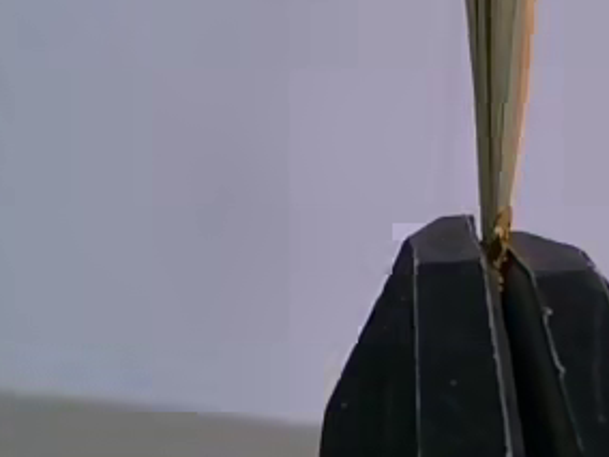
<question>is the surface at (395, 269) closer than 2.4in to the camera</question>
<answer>Nope.</answer>
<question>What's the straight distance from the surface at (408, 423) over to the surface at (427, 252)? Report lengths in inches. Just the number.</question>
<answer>0.9</answer>
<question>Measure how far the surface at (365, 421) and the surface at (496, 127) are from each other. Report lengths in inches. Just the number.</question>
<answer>1.4</answer>
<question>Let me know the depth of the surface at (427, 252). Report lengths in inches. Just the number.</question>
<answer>3.2</answer>
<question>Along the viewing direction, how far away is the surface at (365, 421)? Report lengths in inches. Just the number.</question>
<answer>2.6</answer>
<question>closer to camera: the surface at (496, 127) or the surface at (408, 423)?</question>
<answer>surface at (408, 423)</answer>
